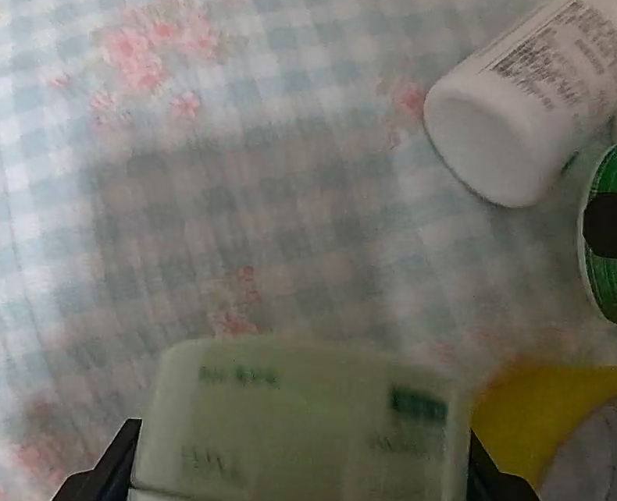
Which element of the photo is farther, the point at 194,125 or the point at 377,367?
the point at 194,125

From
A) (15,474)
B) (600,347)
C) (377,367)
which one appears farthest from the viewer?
(600,347)

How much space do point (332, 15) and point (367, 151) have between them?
0.217 ft

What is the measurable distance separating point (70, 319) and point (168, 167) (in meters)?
0.064

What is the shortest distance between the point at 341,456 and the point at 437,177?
12.9cm

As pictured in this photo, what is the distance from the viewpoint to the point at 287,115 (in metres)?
0.176

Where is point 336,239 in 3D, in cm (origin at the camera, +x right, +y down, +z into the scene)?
(1.0, -0.4, 16.8)

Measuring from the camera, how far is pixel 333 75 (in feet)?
0.598

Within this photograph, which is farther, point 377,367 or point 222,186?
point 222,186

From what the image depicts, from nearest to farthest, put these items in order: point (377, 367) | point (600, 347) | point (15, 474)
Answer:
point (377, 367) → point (15, 474) → point (600, 347)

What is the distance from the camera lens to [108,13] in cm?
17.8

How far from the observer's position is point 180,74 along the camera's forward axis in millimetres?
175

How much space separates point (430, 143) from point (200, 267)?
0.098 meters

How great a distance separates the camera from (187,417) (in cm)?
7.7

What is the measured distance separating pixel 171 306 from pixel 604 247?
0.140 metres

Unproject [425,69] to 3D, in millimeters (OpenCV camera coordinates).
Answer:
(49, -77, 189)

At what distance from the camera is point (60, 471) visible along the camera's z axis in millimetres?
138

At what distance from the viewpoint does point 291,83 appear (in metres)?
0.179

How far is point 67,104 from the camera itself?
168 mm

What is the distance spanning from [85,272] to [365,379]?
11.6cm

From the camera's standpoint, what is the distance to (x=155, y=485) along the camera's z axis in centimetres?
7.3

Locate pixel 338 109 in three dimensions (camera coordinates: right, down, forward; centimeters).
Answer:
(1.2, -5.4, 17.9)

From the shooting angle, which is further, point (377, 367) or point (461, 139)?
point (461, 139)
